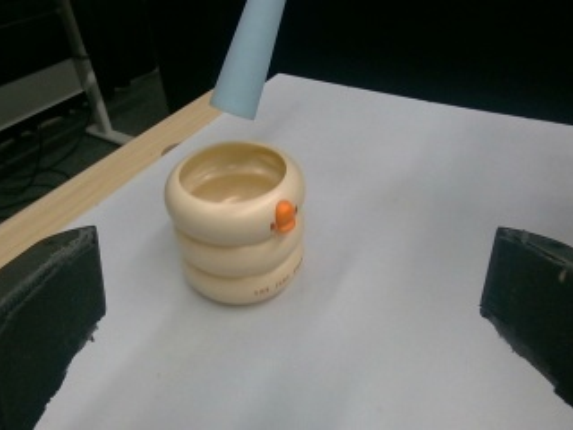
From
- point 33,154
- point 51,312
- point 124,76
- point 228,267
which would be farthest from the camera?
point 124,76

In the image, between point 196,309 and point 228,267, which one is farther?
point 196,309

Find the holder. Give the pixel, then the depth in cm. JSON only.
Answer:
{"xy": [237, 221], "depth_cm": 25.0}

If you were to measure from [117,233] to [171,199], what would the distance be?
0.144 meters

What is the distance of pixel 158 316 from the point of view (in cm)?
30.2

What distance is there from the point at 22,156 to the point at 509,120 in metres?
1.959

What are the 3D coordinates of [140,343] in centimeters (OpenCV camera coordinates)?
(-11.0, 9.6, 28.4)

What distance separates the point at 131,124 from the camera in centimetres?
196.6

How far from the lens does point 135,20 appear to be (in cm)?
192.9

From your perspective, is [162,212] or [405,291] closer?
[405,291]

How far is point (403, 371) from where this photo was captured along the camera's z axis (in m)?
0.272

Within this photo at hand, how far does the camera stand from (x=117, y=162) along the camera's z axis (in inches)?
19.88

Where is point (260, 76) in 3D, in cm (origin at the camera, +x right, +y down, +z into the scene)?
(-1.7, -9.1, 25.4)

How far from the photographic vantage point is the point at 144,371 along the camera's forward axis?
10.51 inches

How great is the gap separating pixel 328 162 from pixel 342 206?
8.2 cm

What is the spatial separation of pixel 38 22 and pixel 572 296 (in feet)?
6.143

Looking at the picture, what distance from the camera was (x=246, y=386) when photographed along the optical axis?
26.1cm

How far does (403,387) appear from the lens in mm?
263
